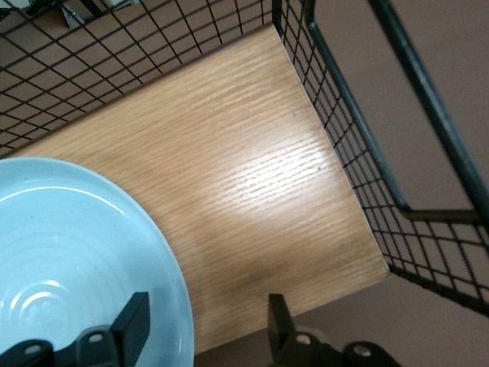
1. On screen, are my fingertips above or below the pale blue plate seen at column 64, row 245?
The fingertips appear below the pale blue plate seen at column 64, row 245 in the frame.
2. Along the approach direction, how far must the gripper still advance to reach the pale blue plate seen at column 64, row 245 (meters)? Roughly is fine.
0.02 m along the approach axis.
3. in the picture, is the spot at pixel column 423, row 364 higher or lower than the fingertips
The spot at pixel column 423, row 364 is lower in the picture.
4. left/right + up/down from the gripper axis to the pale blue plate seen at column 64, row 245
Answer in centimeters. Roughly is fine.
Move the gripper 8 cm to the left and 3 cm up.
